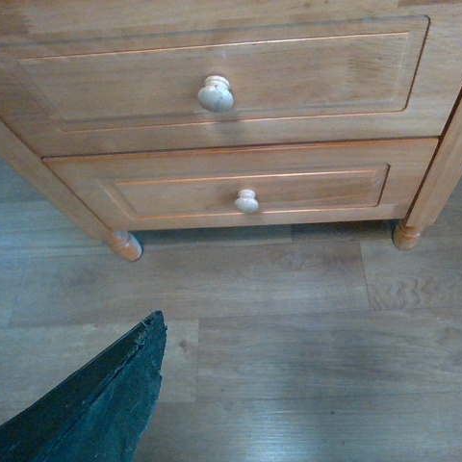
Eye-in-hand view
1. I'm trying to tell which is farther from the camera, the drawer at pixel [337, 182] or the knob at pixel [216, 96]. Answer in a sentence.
Between the knob at pixel [216, 96] and the drawer at pixel [337, 182], the one that lies farther from the camera is the drawer.
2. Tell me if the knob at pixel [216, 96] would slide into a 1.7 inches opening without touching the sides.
yep
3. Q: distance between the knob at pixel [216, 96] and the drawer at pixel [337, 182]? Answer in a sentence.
The drawer at pixel [337, 182] lies at a distance from the knob at pixel [216, 96] of about 6.7 inches.
